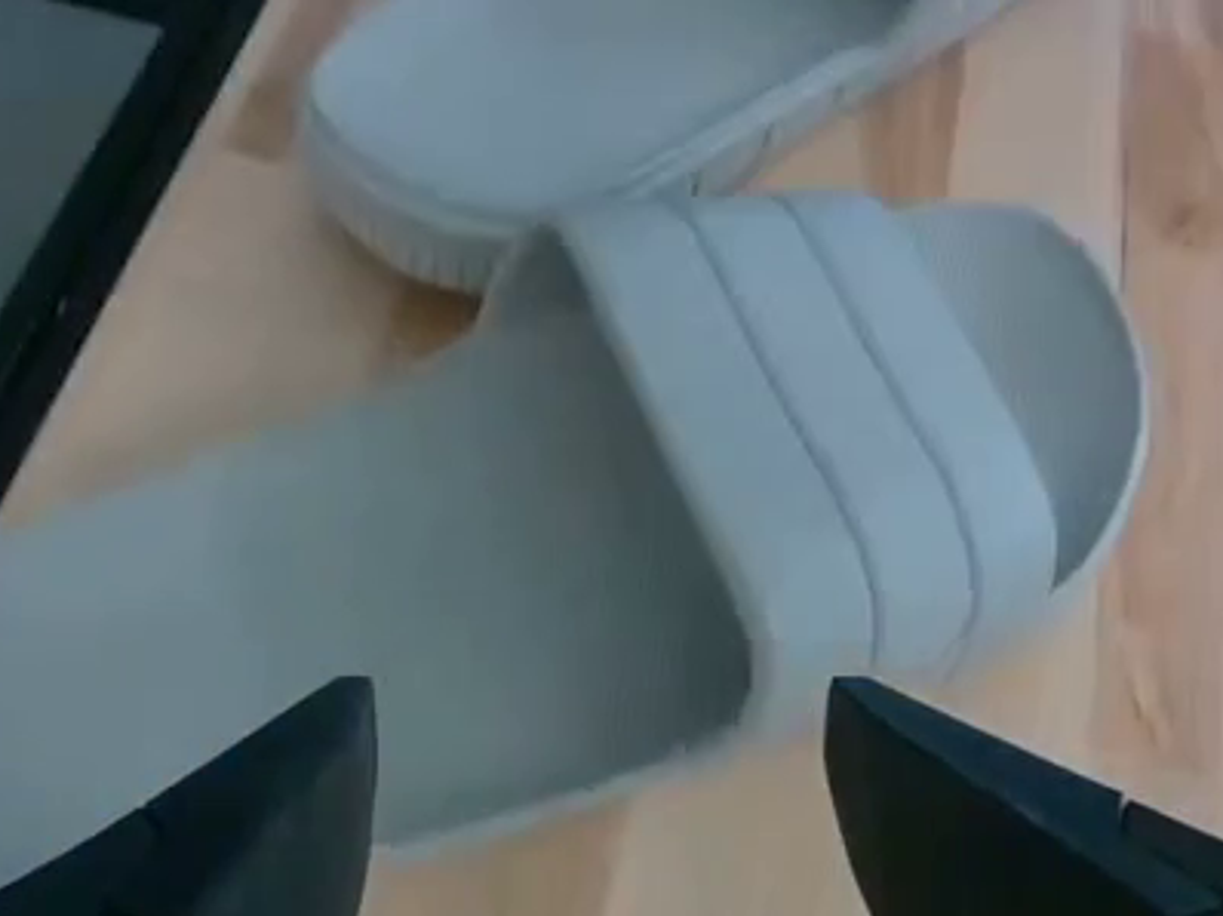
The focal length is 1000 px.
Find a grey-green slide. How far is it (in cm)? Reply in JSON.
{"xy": [754, 474], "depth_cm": 15.6}
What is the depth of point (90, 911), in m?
0.061
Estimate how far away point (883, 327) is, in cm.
17.4
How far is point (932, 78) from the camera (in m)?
0.273
